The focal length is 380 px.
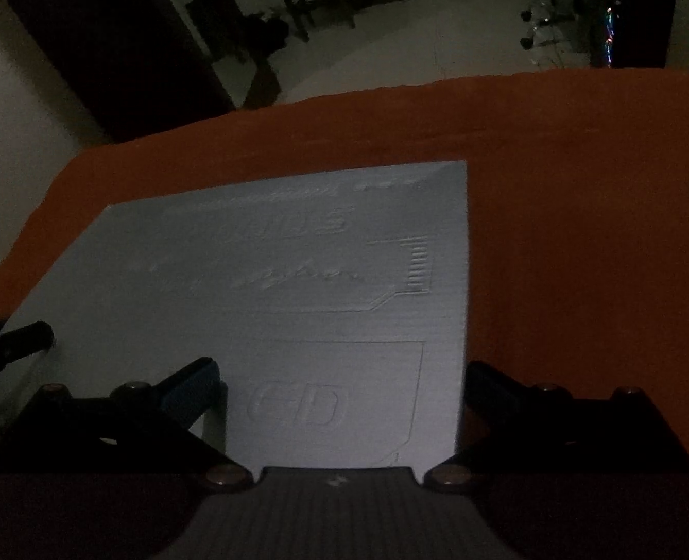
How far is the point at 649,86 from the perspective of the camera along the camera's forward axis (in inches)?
17.79

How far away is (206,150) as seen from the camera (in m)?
0.751

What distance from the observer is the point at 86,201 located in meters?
0.831

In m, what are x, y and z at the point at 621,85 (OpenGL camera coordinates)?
(0.476, 0.330, -0.474)

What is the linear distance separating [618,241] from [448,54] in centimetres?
148.0

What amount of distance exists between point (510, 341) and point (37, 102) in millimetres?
1782

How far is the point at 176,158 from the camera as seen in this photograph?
0.776 m

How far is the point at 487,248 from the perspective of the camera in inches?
16.64

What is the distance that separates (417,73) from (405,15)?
77.9 cm

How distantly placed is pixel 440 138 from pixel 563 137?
7.43 inches

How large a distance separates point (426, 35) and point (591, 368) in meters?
1.871

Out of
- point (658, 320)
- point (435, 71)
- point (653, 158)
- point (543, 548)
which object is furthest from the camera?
point (435, 71)

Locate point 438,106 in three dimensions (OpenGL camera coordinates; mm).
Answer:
(157, 289, -589)

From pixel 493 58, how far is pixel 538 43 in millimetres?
246

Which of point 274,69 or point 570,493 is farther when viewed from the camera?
point 274,69

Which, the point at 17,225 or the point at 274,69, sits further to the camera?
the point at 274,69

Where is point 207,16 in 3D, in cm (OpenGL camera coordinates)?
(-69.4, 131.8, -153.1)

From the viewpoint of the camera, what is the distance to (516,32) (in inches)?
56.13

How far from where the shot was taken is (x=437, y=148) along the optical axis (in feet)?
1.761

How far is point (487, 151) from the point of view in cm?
50.2

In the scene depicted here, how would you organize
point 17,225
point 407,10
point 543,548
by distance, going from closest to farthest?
point 543,548
point 17,225
point 407,10

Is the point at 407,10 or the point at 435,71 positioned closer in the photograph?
the point at 435,71

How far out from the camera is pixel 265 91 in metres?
1.798
